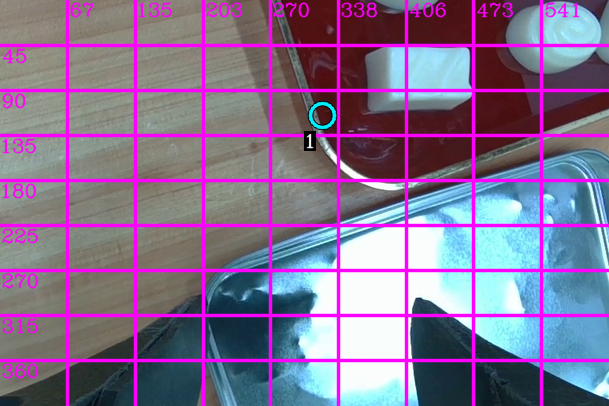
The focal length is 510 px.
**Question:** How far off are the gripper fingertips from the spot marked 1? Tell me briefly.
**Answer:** About 0.071 metres straight-line.

